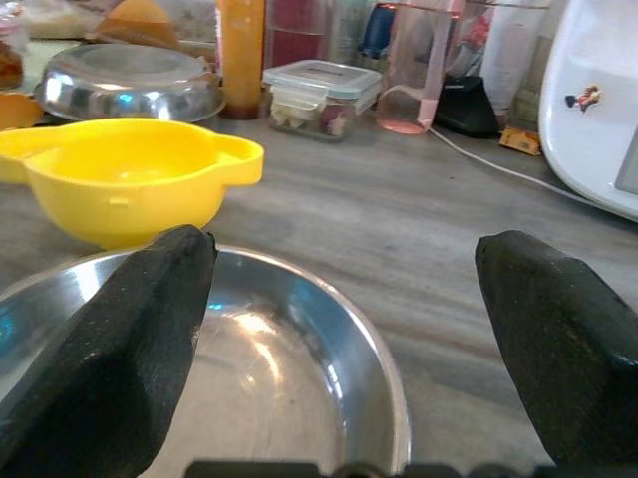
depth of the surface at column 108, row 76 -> Around 36.9 cm.
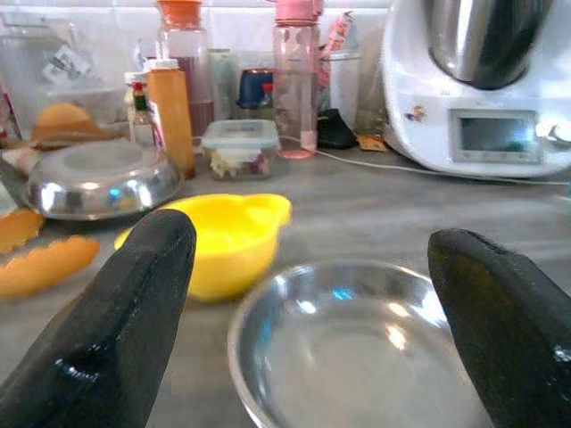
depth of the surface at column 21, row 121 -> Around 69.6 cm.
